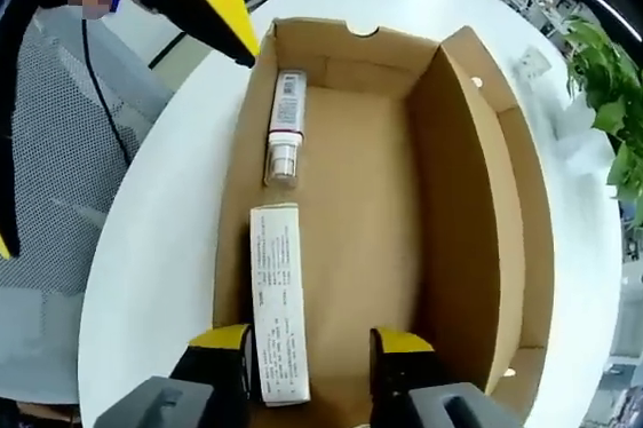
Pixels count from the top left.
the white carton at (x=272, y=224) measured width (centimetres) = 2.6
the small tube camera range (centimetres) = 18.8
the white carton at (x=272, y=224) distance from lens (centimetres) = 13.3
